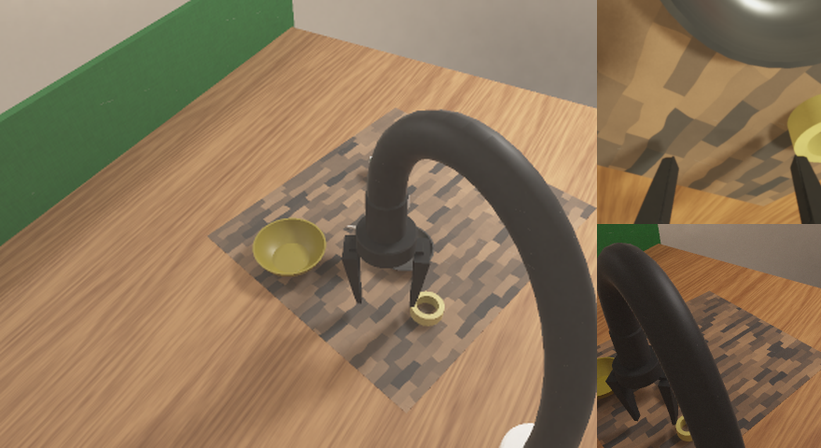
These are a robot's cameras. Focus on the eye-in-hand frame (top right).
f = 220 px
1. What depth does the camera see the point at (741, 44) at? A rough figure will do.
Approximately 8 centimetres
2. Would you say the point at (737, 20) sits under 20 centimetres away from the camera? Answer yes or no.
Yes
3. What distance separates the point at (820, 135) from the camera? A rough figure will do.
Approximately 15 centimetres
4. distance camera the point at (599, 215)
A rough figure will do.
Approximately 28 centimetres
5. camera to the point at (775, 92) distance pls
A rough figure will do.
Approximately 12 centimetres
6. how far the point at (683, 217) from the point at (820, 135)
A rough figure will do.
Approximately 21 centimetres
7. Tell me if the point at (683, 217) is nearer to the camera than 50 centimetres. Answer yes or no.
Yes
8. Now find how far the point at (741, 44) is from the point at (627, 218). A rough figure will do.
Approximately 28 centimetres
